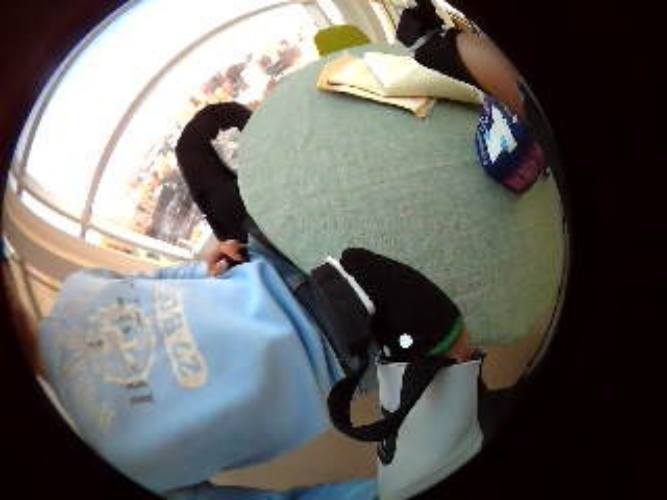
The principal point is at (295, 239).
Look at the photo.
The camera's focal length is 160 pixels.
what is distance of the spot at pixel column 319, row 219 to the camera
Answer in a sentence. In camera coordinates, the spot at pixel column 319, row 219 has a depth of 7.0 in.
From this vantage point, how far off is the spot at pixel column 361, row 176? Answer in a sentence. The spot at pixel column 361, row 176 appears at a camera distance of 6.7 in.
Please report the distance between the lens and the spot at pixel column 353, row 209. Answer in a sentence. The spot at pixel column 353, row 209 sits 6.4 in from the camera.
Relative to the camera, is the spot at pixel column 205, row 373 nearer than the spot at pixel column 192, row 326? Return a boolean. true
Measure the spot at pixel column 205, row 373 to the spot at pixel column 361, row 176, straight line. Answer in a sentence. distance from the spot at pixel column 205, row 373 to the spot at pixel column 361, row 176 is roughly 10.7 in
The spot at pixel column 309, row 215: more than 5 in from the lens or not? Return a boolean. true
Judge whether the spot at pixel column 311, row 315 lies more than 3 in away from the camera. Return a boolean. true
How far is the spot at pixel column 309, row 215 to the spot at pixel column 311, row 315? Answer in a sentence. Between the spot at pixel column 309, row 215 and the spot at pixel column 311, row 315, the distance is 4.8 in.
